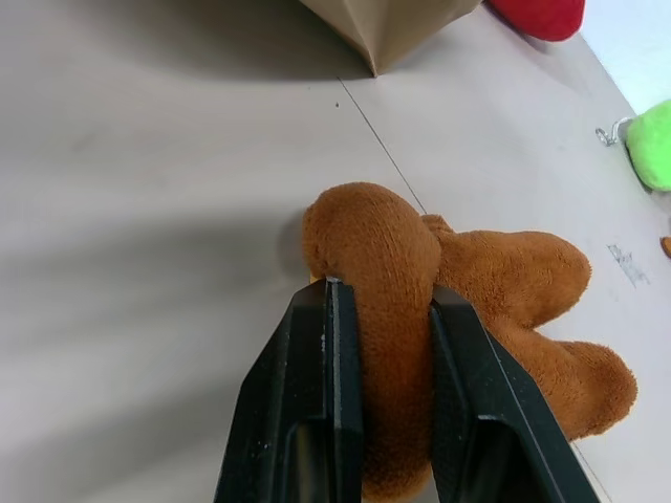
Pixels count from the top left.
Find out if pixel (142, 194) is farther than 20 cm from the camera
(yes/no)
No
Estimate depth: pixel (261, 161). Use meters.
0.14 m
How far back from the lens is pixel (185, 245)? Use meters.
0.11 m
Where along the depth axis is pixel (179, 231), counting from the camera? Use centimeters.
12 cm
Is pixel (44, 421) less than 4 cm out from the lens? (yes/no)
No
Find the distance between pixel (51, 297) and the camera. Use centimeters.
9 cm
